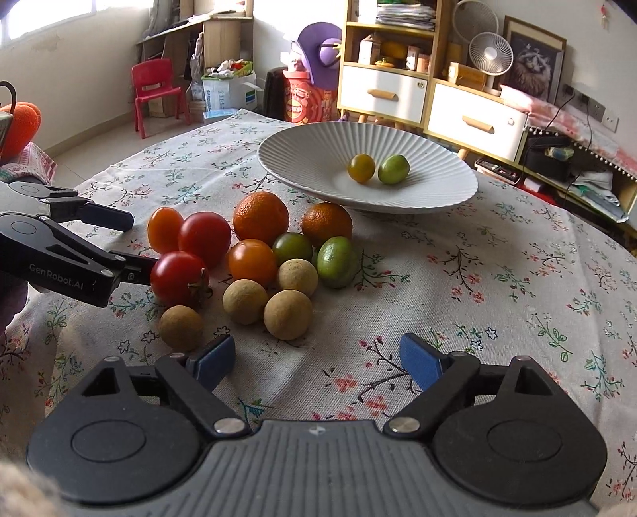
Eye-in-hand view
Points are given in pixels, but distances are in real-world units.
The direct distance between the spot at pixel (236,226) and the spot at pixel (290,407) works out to 12.7 cm.
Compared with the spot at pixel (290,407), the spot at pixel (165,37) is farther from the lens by 133.6 cm.
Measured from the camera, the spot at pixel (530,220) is 27.0 cm away.
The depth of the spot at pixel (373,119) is 114.3 cm.
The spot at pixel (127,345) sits 14.6 cm from the camera.
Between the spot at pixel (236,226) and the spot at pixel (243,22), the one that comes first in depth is the spot at pixel (236,226).
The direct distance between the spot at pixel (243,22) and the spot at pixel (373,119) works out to 113.3 cm.
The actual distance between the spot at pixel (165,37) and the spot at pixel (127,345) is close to 242.2 cm.
